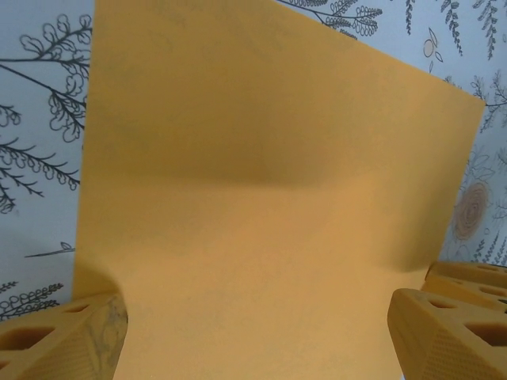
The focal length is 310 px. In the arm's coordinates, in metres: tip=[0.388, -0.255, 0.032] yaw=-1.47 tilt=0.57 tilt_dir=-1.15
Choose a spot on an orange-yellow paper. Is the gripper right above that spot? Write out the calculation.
Orange-yellow paper: pixel (273, 166)
Going straight down, the gripper lands at: (224, 274)
Offset right in the image: about 0.020 m
Offset up in the image: about 0.036 m
Image right, in the arm's axes = (cos(yaw), sin(yaw)) = (cos(-1.47), sin(-1.47)) = (0.101, -0.995)
Image up, in the arm's axes = (-sin(yaw), cos(yaw)) = (0.995, 0.101)
Move = offset right * image right + offset up * image up = 0.020 * (0.101, -0.995) + 0.036 * (0.995, 0.101) = (0.038, -0.016) m
New position = tip + move = (0.388, -0.255) + (0.038, -0.016) = (0.426, -0.271) m
Distance to move = sqrt(0.038^2 + (-0.016)^2) = 0.041 m
Lined up (within 0.02 m)? 0.041 >= 0.02, so no
